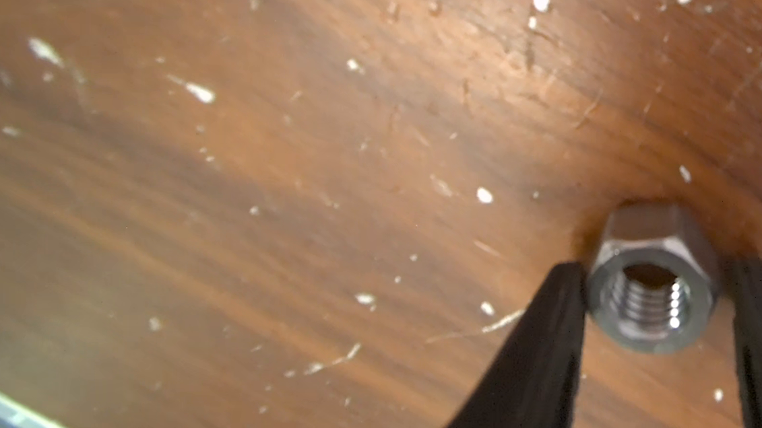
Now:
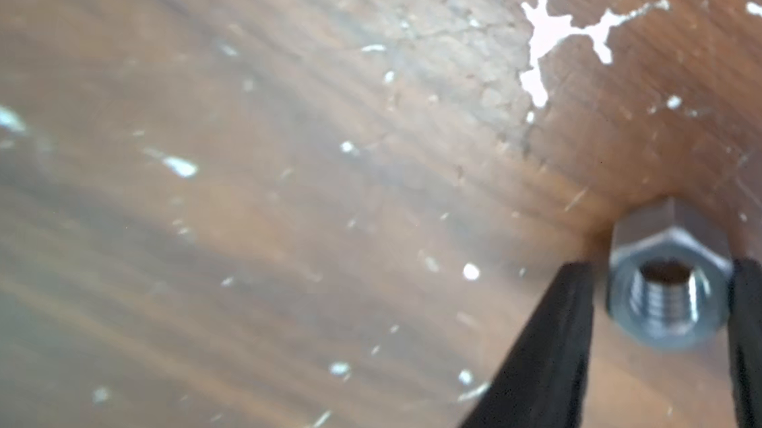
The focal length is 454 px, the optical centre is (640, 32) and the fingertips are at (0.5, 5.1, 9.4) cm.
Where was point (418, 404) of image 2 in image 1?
[443, 337]
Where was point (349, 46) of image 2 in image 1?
out of view
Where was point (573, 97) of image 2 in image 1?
out of view
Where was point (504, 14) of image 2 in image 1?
out of view
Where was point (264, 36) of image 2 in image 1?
out of view
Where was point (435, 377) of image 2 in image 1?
[458, 308]
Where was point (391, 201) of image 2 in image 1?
[399, 121]
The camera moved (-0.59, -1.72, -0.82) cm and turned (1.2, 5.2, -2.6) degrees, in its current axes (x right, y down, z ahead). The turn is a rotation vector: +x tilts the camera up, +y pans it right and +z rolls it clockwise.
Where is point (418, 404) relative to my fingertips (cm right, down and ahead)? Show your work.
In image 1: (443, 337)
Lens distortion: small
With the camera's turn undone = (443, 337) rotated by (-1.2, -5.2, 2.6) degrees = (373, 355)
Shift in y = 355 − 404 = -49 px
Pixels from centre = 355 − 32 = 323 px
Depth = (focal length × move down − pixels from centre × move ahead) / shift = (454 × (-1.72) − 323 × (-0.82)) / (-49) = (-780.88 − (-264.86)) / (-49) = -516.02 / (-49) = 10.5 cm
Right of the camera ≈ -5.2 cm
Down from the camera ≈ 8.1 cm
From the fingertips = (right, down, depth) − fingertips = (-5.2, 8.1, 10.5) − (0.5, 5.1, 9.4) = (-5.7, 3.0, 1.1) cm
Between the fingers? no
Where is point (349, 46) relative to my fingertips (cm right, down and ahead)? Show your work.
In image 1: out of view, so can't triangulate
Depth ≈ 8.9 cm
Right of the camera = (x − centre x) × depth / focal length = (349 − 640) × 8.9 / 454 = -5.7 cm
Down from the camera = (y − centre y) × depth / focal length = (46 − 32) × 8.9 / 454 = 0.3 cm
From the fingertips = (right, down, depth) − fingertips = (-5.7, 0.3, 8.9) − (0.5, 5.1, 9.4) = (-6.2, -4.8, -0.5) cm
Between the fingers? no
